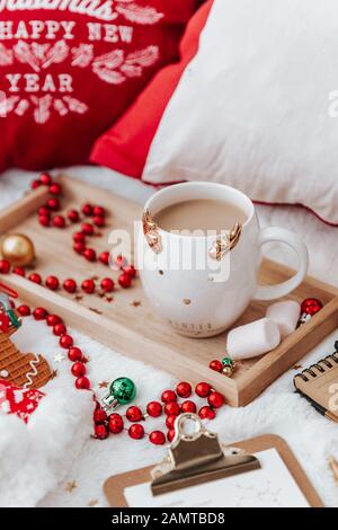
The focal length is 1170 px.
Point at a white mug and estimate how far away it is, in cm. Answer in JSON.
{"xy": [205, 284], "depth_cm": 91.8}
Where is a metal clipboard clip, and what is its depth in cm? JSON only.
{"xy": [197, 458], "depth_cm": 84.7}
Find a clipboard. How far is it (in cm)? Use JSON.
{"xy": [246, 447], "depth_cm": 87.3}
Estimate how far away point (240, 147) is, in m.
1.034
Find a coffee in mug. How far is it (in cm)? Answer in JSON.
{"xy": [199, 215], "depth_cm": 95.6}
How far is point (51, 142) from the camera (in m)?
1.188
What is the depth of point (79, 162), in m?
1.220
